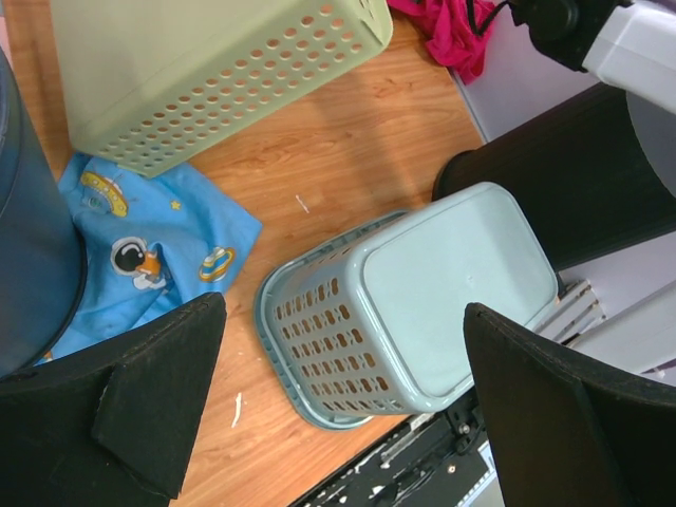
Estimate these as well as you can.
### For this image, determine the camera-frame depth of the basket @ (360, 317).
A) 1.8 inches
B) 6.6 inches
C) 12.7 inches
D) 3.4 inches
C) 12.7 inches

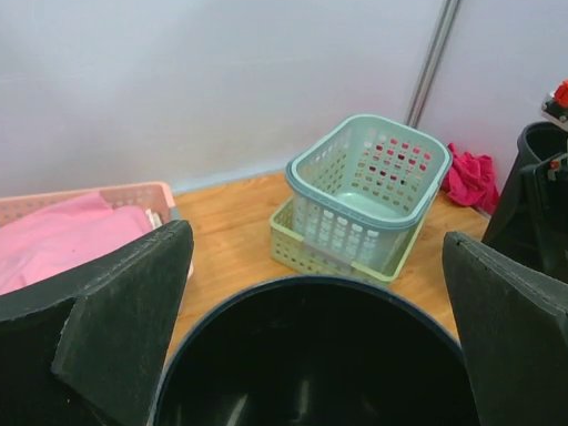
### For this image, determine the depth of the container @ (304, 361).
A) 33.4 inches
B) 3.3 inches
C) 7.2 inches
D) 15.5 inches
D) 15.5 inches

